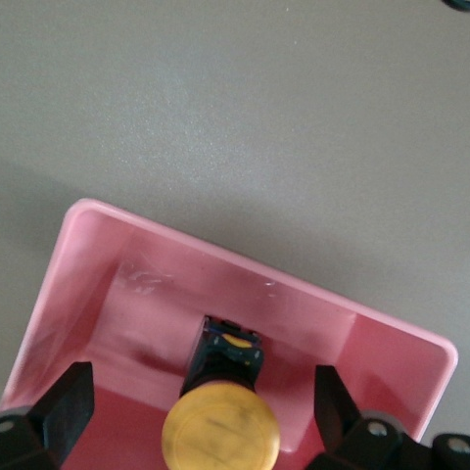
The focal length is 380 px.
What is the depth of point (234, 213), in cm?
19.5
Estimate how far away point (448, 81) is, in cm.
19.4
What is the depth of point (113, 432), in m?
0.18
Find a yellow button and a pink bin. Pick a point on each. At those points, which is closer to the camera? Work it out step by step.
Yellow button: pixel (220, 426), depth ≈ 12.1 cm
Pink bin: pixel (130, 284), depth ≈ 19.5 cm
Compare the depths: 12.1 < 19.5
Closer to the camera: yellow button
